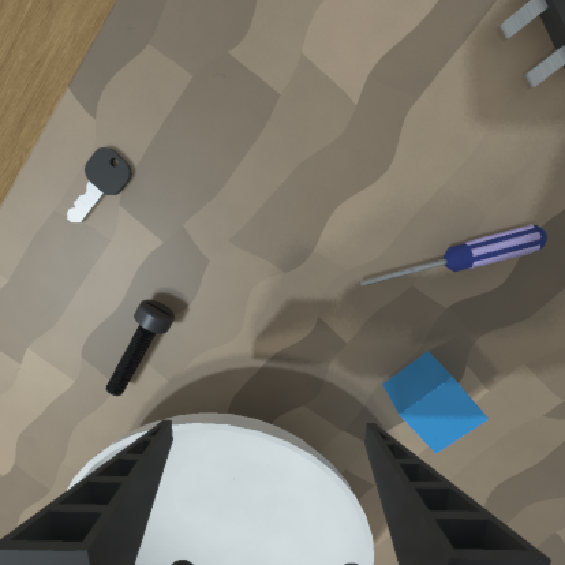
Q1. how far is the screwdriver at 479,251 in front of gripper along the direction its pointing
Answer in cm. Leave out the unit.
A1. 4.5

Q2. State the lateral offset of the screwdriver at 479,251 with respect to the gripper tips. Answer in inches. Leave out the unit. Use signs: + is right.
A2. 3.8

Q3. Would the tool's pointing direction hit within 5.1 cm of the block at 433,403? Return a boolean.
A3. False

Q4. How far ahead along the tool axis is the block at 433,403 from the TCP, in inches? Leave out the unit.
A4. 1.1

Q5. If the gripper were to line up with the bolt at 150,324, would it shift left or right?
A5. left

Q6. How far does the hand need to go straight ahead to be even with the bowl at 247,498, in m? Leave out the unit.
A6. 0.056

